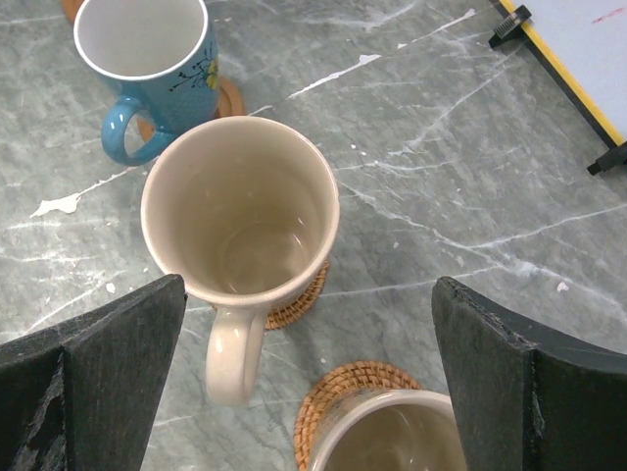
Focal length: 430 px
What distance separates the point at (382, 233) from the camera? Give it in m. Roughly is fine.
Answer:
roughly 0.35 metres
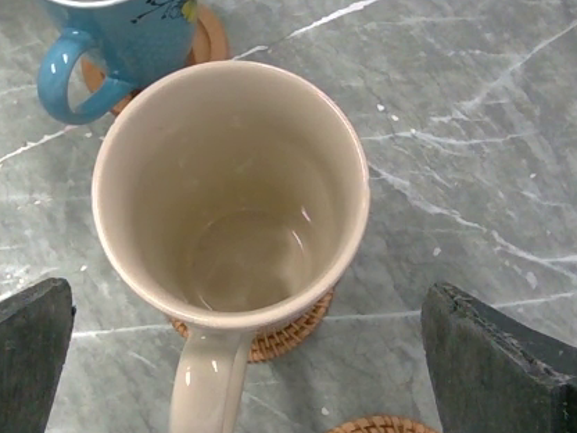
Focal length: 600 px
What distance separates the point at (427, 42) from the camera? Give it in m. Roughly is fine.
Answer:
roughly 0.38 metres
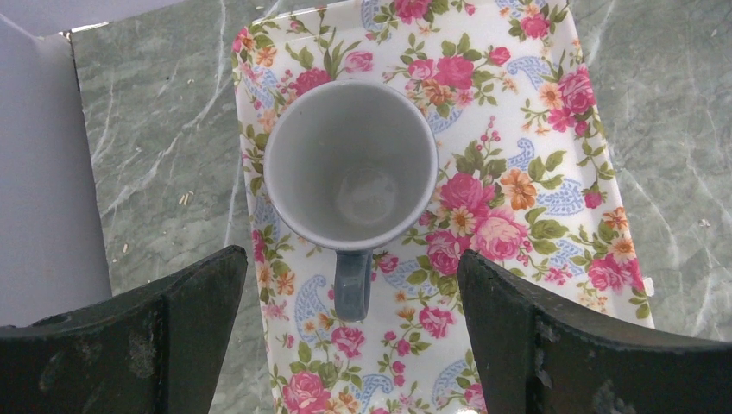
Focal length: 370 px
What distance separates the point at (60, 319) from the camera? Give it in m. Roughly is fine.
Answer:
roughly 0.08 metres
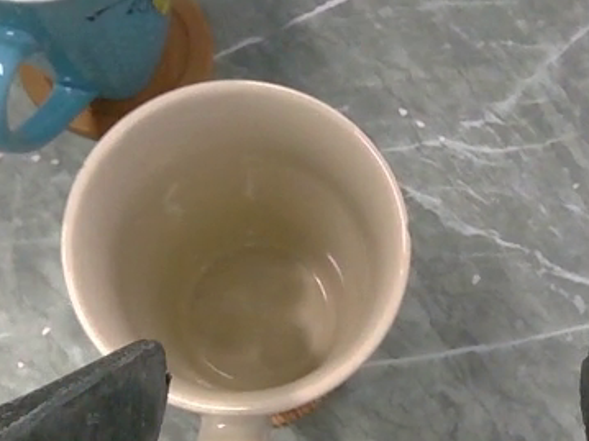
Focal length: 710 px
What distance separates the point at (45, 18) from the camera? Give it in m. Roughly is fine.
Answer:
roughly 0.26 metres
